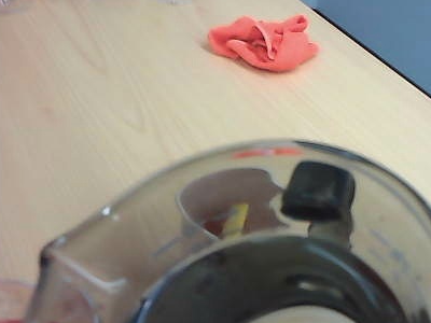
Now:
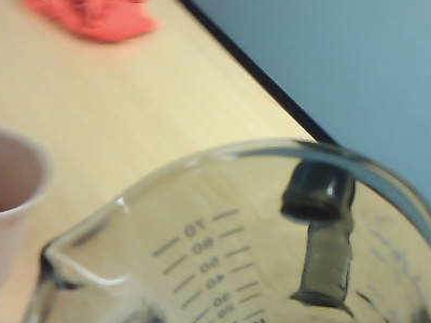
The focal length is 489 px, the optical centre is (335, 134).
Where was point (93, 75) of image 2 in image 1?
[279, 105]
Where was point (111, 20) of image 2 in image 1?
[285, 51]
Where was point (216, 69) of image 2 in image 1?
[378, 80]
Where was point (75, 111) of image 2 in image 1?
[274, 139]
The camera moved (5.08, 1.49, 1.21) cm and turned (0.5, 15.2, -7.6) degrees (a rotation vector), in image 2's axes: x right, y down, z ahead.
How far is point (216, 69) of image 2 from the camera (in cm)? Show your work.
Match in image 1: (378, 80)
Lens distortion: small
With the camera's turn undone = (378, 80) rotated by (-0.5, -15.2, 7.6) degrees = (254, 81)
Shift in x = 254 - 216 = 38 px
Pixels from centre = 254 - 335 = -81 px
Depth = (focal length * move right - pixels from centre * move ahead) / shift = (489 * 5.08 - (-81) * 1.21) / 38 = (2484.12 - (-98.01)) / 38 = 2582.13 / 38 = 68.0 cm
